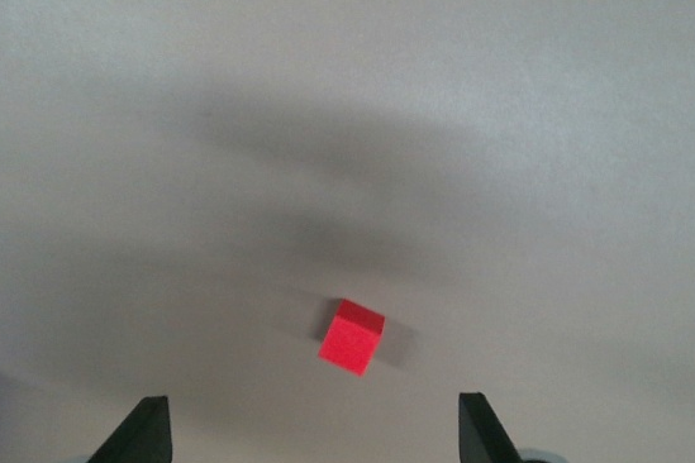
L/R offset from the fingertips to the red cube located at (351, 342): Right: 1.5 cm
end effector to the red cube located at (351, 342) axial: 17.5 cm
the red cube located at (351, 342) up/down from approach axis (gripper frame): Down: 4.3 cm
